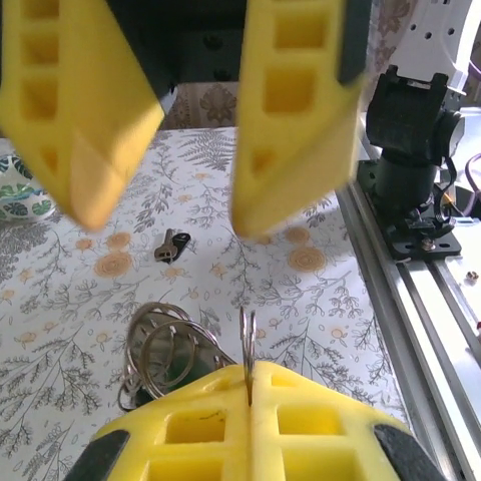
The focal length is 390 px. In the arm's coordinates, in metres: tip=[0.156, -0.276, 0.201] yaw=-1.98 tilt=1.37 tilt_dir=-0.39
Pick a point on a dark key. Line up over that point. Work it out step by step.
Dark key: pixel (176, 242)
Spot straight below the gripper: below the image
Offset right in the image ≈ -0.091 m
Offset up in the image ≈ 0.288 m
Image right, in the arm's axes = (cos(yaw), sin(yaw)) = (cos(-1.98), sin(-1.98)) = (-0.398, -0.917)
Image up, in the arm's axes = (-sin(yaw), cos(yaw)) = (0.917, -0.398)
Move = offset right · image right + offset up · image up = -0.091 · (-0.398, -0.917) + 0.288 · (0.917, -0.398) = (0.300, -0.031) m
New position = tip + move = (0.156, -0.276) + (0.300, -0.031) = (0.456, -0.307) m
Length of the move = √(0.300² + (-0.031)²) = 0.302 m
Already lined up (within 0.02 m)? 0.302 ≥ 0.02, so no
